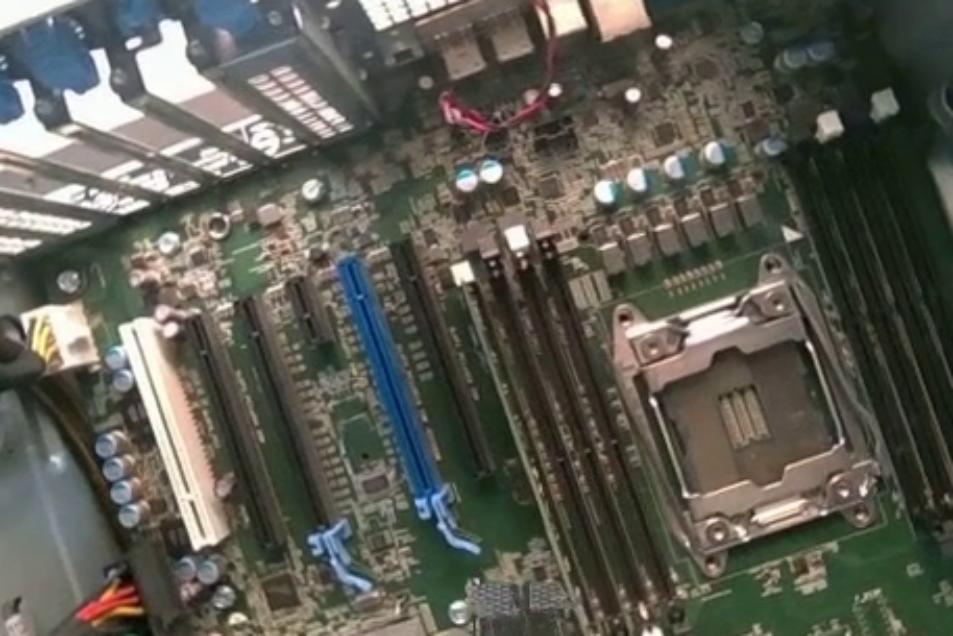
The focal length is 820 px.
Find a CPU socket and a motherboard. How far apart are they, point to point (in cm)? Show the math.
CPU socket: at (739, 403), depth ≈ 29.7 cm
Motherboard: at (637, 351), depth ≈ 29.5 cm
Gap across the image ≈ 4.2 cm
Depth gap = 29.7 − 29.5 = 0.2 cm
Straight-line distance = √(gap across the image² + depth gap²) = √(4.2² + 0.2²) = 4.2 cm
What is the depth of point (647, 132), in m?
0.30
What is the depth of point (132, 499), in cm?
30.5
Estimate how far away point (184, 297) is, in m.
0.31
